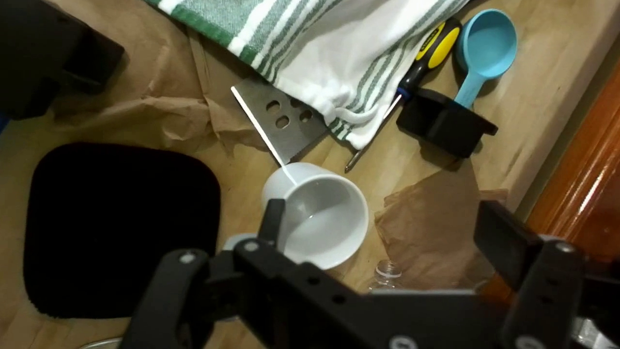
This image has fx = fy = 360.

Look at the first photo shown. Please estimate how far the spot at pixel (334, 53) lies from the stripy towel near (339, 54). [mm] It's about 5 millimetres.
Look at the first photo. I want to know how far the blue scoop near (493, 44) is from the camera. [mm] The blue scoop near (493, 44) sits about 398 millimetres away.
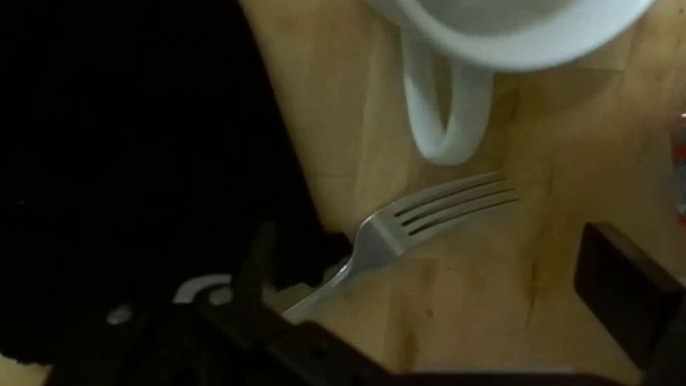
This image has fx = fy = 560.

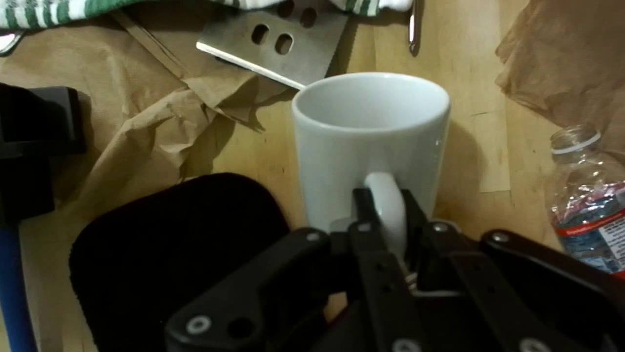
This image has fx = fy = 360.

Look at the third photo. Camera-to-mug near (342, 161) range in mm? Somewhere near 163 millimetres.
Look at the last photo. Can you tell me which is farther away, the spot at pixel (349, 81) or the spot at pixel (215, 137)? I think the spot at pixel (215, 137).
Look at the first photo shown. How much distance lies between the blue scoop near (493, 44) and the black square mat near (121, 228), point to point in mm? The distance is about 431 millimetres.
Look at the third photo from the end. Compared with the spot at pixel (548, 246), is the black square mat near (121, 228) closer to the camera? no
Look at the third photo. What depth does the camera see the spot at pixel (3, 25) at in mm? 240 millimetres or so.
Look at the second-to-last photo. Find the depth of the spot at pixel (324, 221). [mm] Its depth is about 261 millimetres.
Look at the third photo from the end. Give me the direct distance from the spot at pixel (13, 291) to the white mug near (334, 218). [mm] About 294 millimetres.
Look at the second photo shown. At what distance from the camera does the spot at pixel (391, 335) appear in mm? 296 millimetres or so.
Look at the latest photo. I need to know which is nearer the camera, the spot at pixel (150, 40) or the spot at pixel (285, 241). Looks like the spot at pixel (285, 241).
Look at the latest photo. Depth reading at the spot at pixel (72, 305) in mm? I'd estimate 263 millimetres.
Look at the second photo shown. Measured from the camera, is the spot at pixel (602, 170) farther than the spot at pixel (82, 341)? yes
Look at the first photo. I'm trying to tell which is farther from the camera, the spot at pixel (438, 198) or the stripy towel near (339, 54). The more distant is the spot at pixel (438, 198).
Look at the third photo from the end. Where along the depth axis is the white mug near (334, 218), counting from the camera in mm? The white mug near (334, 218) sits about 333 millimetres away.
